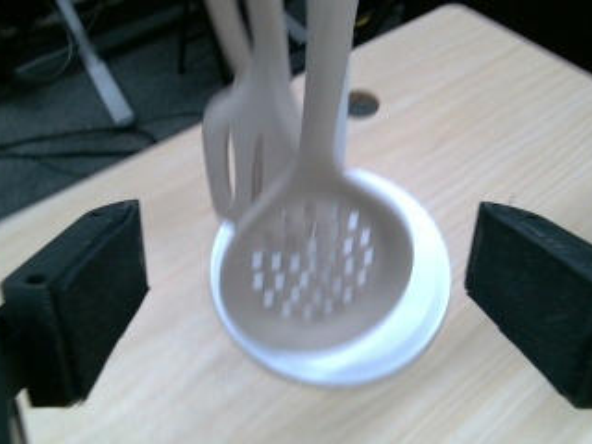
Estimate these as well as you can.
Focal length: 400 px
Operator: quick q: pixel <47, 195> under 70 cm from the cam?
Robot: Nope
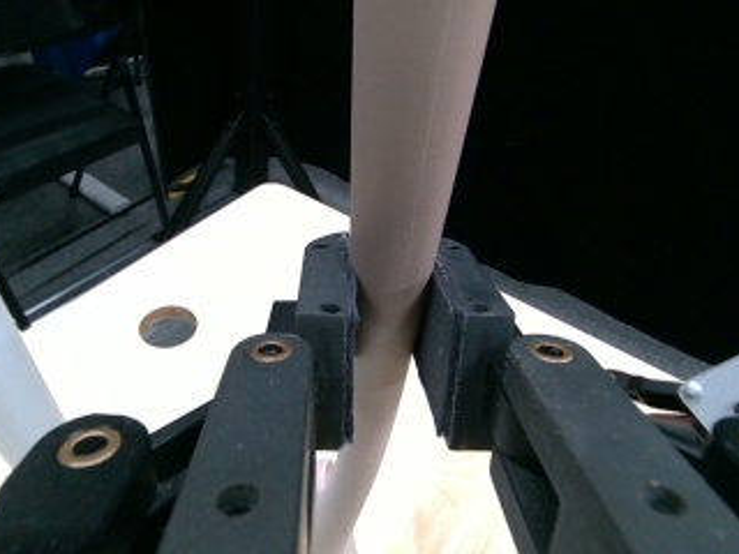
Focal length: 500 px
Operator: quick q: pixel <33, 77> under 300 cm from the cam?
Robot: Yep
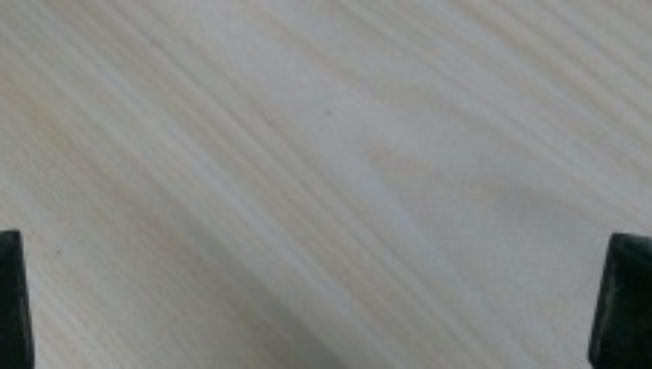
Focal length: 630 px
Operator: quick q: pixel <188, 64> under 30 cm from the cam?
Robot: Yep
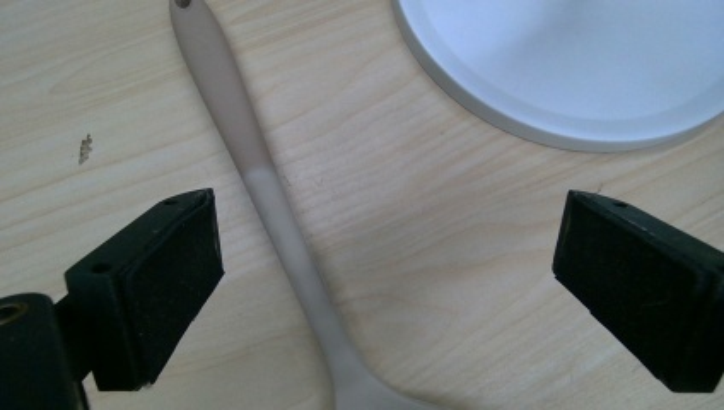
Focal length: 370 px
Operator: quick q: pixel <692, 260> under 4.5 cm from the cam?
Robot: Nope
